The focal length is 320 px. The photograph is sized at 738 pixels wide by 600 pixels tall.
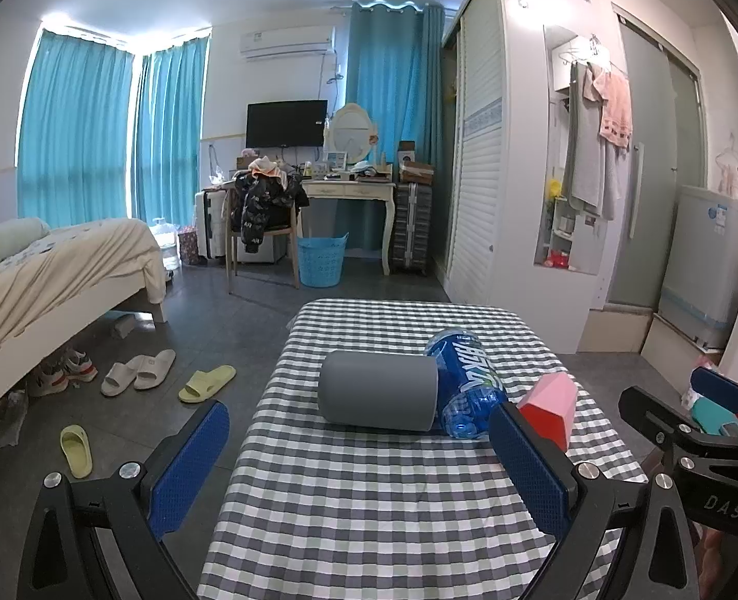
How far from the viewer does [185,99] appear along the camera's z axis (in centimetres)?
242.3

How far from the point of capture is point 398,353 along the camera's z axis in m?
0.42

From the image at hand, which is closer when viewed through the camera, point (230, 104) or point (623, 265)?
point (623, 265)

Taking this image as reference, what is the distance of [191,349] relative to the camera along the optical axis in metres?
1.29

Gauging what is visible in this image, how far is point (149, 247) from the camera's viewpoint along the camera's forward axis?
1.29m

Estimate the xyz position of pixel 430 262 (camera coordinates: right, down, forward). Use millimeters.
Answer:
(503, -305, 2562)

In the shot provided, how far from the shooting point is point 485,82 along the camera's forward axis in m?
1.29

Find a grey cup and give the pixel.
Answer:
(378, 391)

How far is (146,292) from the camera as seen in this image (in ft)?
4.40

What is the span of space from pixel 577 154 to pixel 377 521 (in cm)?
145.7

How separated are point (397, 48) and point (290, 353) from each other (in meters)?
2.93

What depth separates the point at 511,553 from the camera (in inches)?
6.14

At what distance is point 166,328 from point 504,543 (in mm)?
1735

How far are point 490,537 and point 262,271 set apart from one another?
8.029 feet

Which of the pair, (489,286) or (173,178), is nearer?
(489,286)

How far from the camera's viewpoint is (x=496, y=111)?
119.7cm

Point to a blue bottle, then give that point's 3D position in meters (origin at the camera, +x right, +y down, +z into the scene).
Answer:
(465, 386), at (0.082, 0.072, 0.252)

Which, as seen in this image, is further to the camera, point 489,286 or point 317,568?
point 489,286

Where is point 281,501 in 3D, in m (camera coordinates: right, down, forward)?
(-0.066, 0.153, 0.200)
